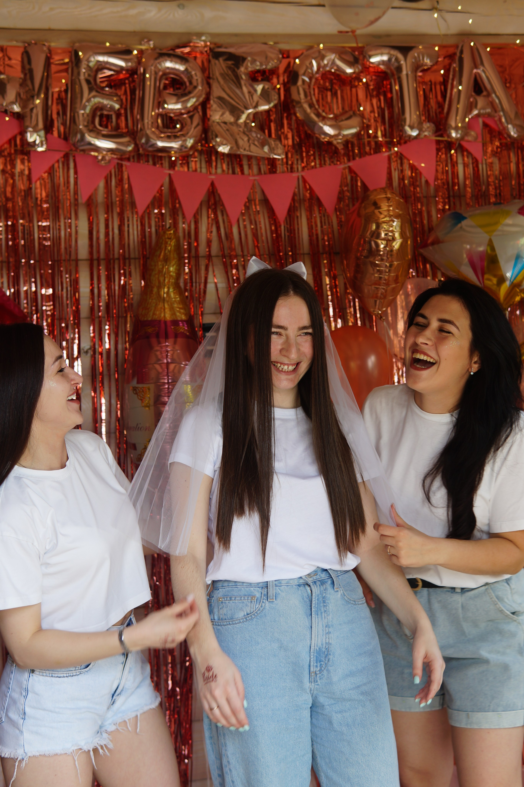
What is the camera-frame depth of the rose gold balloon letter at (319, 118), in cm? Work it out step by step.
Opposite edges: (326, 46), (326, 140)
Real size parallel to the image plane ≈ 30.7 cm
Size in pixels = 140 - 46 = 94 px
Focal length ≈ 980 px
Distance from the camera = focal length * real size / size in pixels = 980 * 30.7 / 94 = 320.1 cm
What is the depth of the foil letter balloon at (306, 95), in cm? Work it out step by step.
Opposite edges: (326, 46), (326, 140)
Real size parallel to the image plane ≈ 30.7 cm
Size in pixels = 140 - 46 = 94 px
Distance from the camera = focal length * real size / size in pixels = 980 * 30.7 / 94 = 320.1 cm
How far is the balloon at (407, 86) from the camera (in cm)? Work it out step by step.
Opposite edges: (408, 47), (408, 137)
Real size parallel to the image plane ≈ 30.0 cm
Size in pixels = 137 - 47 = 90 px
Distance from the camera = focal length * real size / size in pixels = 980 * 30.0 / 90 = 326.7 cm
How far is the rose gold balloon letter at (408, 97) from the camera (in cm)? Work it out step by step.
Opposite edges: (407, 46), (408, 137)
Real size parallel to the image plane ≈ 30.1 cm
Size in pixels = sqrt((408 - 407)^2 + (137 - 46)^2) = 91 px
Distance from the camera = focal length * real size / size in pixels = 980 * 30.1 / 91 = 324.2 cm
